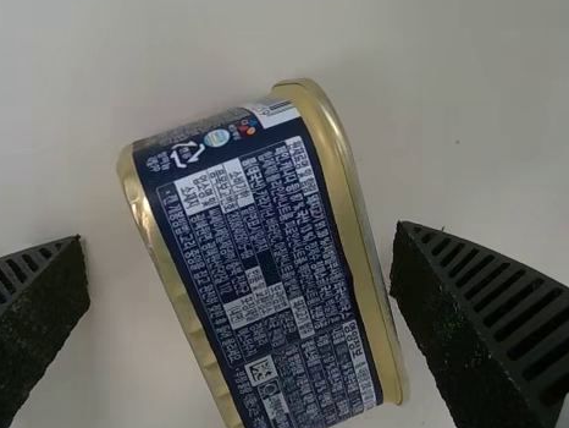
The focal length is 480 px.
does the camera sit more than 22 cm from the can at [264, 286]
No.

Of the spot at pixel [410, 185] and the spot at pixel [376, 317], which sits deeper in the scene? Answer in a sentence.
The farther one is the spot at pixel [410, 185].

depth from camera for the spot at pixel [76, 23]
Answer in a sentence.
I'd say 13.7 cm.

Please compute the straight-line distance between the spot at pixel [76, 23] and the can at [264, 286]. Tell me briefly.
approx 9.3 cm

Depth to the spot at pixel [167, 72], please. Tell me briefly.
Around 14.8 cm.

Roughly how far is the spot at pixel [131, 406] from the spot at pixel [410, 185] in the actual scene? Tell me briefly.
Roughly 13.5 cm.

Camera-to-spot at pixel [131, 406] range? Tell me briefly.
17.2 cm.

